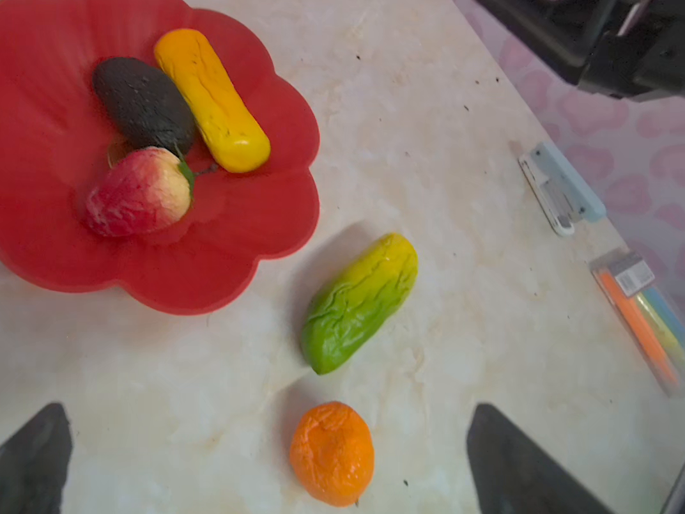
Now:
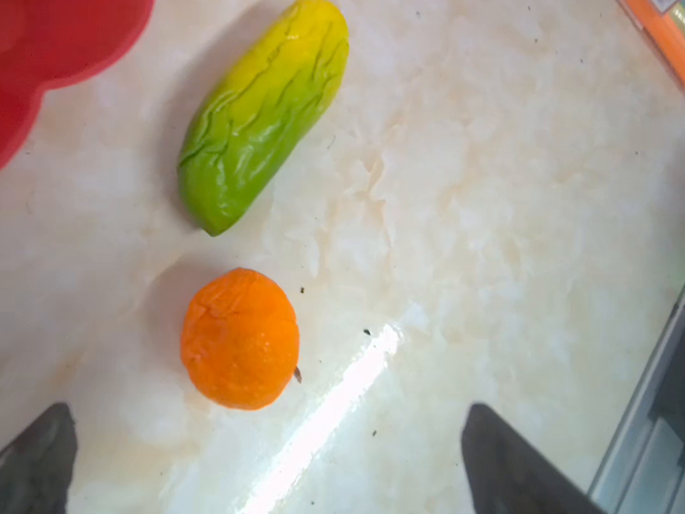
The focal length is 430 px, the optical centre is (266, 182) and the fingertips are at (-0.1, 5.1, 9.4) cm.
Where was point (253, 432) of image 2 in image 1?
out of view
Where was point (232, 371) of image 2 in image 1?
[336, 468]
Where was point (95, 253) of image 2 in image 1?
[240, 365]
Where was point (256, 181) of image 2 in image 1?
[353, 345]
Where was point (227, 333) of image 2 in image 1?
[333, 442]
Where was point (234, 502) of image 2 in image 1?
out of view
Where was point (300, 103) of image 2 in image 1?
[387, 301]
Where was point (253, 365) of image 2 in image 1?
[350, 467]
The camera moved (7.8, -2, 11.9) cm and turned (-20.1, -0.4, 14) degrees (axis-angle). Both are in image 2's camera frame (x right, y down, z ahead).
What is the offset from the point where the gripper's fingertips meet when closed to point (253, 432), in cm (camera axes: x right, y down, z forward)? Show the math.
Match in image 1: out of view, so can't triangulate
Depth: about 19.6 cm
Right of the camera: about -0.6 cm
Down from the camera: about 10.6 cm
Offset = (right, down, depth) - fingertips = (-0.6, 10.6, 19.6) - (-0.1, 5.1, 9.4) = (-0.5, 5.5, 10.2) cm
Is that point where the fingertips would close? no
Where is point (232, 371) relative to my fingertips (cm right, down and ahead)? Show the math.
Match in image 1: (336, 468)
Lens distortion: small
Corrected for the turn = (336, 468) rotated by (20.1, 0.4, -14) degrees = (370, 266)
Parallax in x = 370 - 232 = 138 px
Pixels from centre = 370 - 266 = 104 px
Depth = (focal length * move right - pixels from centre * move ahead) / parallax = (430 * 7.8 - 104 * 11.9) / 138 = (3354 - 1237.6) / 138 = 2116.4 / 138 = 15.3 cm
Right of the camera: about -1.2 cm
Down from the camera: about 6.3 cm
Offset = (right, down, depth) - fingertips = (-1.2, 6.3, 15.3) - (-0.1, 5.1, 9.4) = (-1.1, 1.2, 5.9) cm
Is that point where the fingertips would close? no
